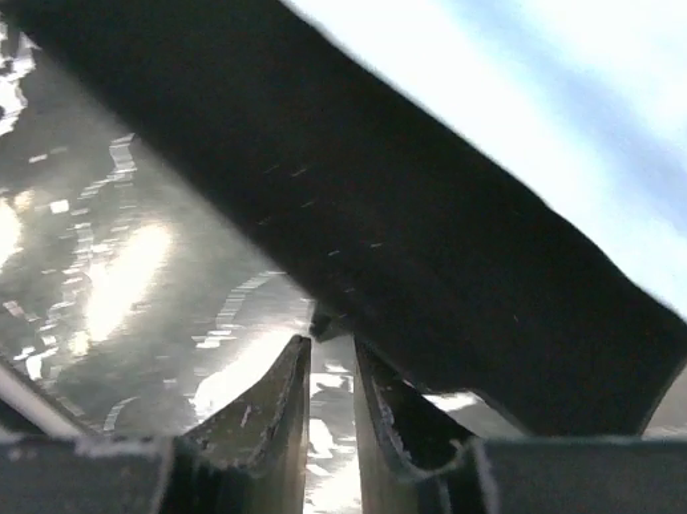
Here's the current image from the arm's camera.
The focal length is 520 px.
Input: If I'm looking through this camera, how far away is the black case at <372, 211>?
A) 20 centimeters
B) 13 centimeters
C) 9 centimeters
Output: B) 13 centimeters
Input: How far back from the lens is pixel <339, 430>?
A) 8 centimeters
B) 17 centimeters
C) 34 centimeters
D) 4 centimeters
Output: B) 17 centimeters
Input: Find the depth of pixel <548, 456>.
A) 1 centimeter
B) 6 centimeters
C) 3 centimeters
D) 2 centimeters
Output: C) 3 centimeters
